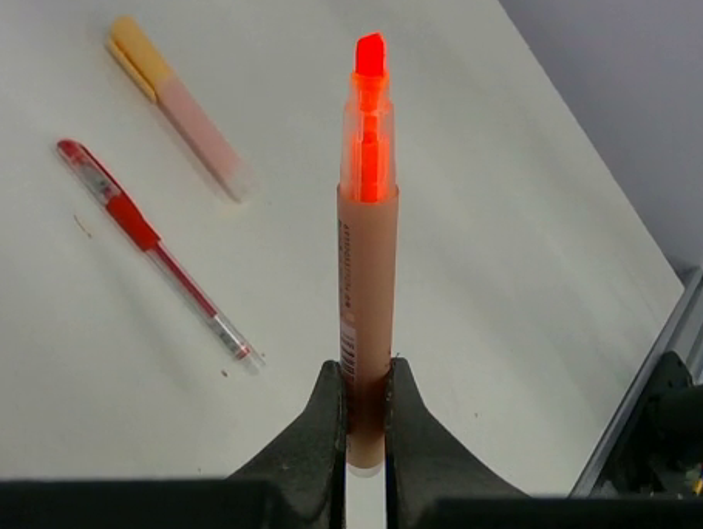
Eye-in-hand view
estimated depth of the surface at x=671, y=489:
470 mm
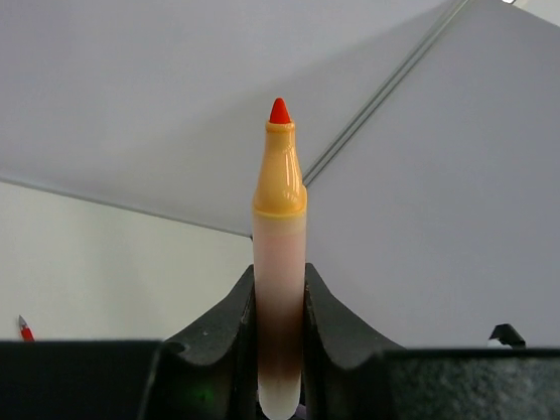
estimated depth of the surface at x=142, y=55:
728 mm
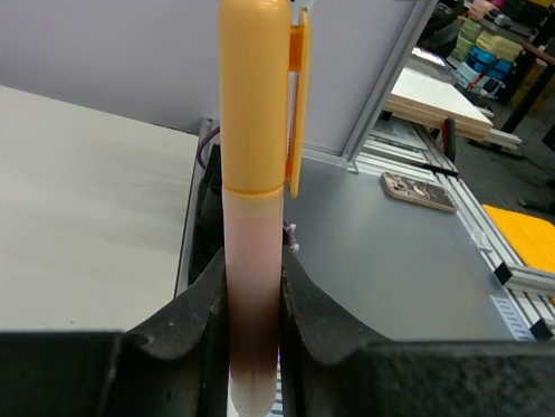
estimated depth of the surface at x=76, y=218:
511 mm
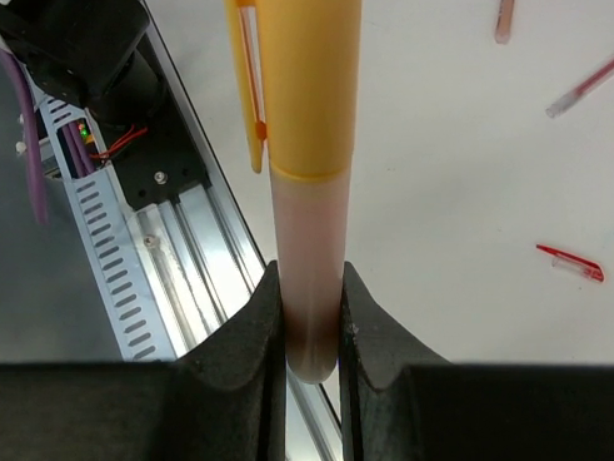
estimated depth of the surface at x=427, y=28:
425 mm
